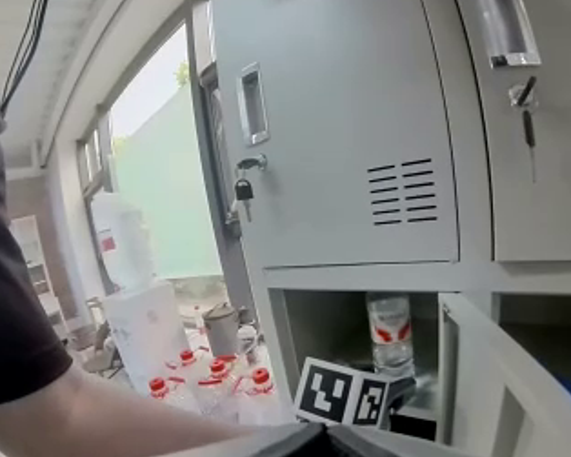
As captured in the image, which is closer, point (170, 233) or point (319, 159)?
point (319, 159)

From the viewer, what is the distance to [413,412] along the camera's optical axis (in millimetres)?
325

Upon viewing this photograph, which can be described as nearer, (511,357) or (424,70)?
(511,357)

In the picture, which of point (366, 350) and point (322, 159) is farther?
point (366, 350)

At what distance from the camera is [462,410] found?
0.678 feet

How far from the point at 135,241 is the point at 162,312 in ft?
1.262

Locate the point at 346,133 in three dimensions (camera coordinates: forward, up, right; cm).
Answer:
(29.6, 10.4, 6.4)

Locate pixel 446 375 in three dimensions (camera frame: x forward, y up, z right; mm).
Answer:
(240, -156, 177)

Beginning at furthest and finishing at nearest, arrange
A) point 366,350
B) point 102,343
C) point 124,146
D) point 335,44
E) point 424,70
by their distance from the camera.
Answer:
point 124,146, point 102,343, point 366,350, point 335,44, point 424,70

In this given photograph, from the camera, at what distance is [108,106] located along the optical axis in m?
2.939

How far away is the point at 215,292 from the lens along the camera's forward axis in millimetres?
2026

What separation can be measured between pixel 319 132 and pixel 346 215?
10.1 centimetres

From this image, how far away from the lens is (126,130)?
2661 millimetres

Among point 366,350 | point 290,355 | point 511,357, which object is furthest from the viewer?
point 366,350

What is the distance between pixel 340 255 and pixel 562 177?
0.235m

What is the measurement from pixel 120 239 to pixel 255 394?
98.7 cm

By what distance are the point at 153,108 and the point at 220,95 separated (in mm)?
2277

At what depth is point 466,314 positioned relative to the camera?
19.0 centimetres

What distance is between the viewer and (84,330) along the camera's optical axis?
9.977ft

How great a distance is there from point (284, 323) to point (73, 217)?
4.190 meters

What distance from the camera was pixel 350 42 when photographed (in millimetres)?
280

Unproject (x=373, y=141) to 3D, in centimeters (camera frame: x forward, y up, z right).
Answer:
(27.8, 9.3, 8.9)

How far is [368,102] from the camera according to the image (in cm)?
27.7
